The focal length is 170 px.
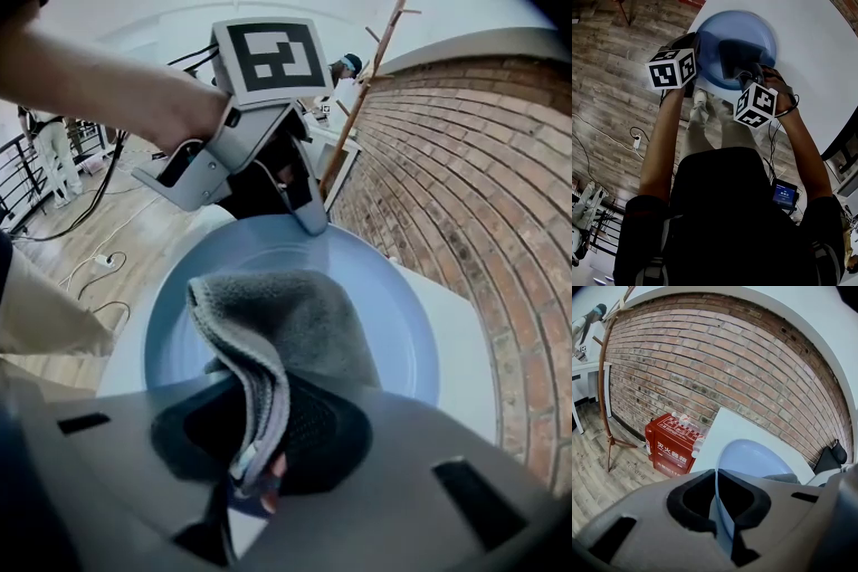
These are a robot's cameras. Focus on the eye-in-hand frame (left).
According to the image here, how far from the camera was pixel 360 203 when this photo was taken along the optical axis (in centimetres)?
102.9

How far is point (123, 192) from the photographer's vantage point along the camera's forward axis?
3.506 ft

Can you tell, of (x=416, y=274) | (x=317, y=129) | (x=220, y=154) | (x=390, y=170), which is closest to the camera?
(x=220, y=154)

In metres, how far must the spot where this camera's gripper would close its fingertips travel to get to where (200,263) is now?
0.087

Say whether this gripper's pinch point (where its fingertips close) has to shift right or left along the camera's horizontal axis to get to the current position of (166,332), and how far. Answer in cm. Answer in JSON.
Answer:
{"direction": "left", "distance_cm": 5.8}

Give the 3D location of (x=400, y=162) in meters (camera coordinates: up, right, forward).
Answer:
(0.612, 0.599, 0.663)

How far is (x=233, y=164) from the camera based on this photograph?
91 millimetres

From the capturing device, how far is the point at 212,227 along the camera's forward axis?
17.6 centimetres

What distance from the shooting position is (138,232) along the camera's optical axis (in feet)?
3.059

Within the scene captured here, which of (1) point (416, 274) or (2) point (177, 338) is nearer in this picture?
(2) point (177, 338)

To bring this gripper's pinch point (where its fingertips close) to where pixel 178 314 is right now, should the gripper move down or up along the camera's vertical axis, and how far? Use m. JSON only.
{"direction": "up", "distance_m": 0.030}

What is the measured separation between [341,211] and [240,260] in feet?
4.604

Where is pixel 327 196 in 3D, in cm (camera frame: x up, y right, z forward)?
(90.5, 44.2, 158.2)

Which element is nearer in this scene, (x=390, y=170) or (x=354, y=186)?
(x=390, y=170)

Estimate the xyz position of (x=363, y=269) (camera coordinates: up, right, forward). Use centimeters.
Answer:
(1.9, 9.6, 20.0)

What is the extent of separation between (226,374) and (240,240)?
0.117 metres

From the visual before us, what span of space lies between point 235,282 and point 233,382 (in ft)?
0.197

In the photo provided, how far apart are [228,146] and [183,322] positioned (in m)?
0.124

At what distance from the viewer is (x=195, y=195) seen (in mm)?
108

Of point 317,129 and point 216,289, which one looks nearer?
point 216,289

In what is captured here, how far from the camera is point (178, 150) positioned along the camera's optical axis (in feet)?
0.279

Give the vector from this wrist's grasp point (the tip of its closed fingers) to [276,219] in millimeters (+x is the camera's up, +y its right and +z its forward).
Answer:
(119, 13, 60)

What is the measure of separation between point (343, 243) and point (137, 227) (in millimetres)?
1475

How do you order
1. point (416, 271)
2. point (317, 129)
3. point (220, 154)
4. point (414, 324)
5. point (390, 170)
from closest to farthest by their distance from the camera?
point (220, 154) → point (414, 324) → point (416, 271) → point (390, 170) → point (317, 129)

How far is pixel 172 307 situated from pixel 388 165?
1.166 m

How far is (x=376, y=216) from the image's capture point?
82.6 cm

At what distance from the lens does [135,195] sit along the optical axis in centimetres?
109.6
